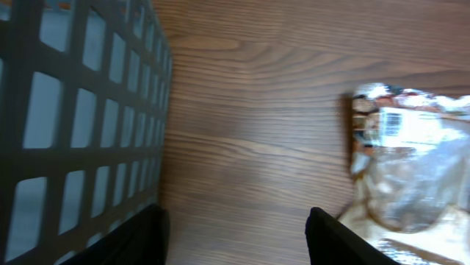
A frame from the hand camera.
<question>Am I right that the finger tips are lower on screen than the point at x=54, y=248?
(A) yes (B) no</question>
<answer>B</answer>
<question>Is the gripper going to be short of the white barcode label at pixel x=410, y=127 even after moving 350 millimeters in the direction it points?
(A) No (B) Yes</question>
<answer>A</answer>
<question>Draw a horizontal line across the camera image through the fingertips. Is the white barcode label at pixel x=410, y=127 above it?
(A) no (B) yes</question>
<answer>B</answer>
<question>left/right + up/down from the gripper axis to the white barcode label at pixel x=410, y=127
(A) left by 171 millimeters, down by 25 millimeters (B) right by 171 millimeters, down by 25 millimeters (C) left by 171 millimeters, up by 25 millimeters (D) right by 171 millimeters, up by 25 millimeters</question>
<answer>B</answer>
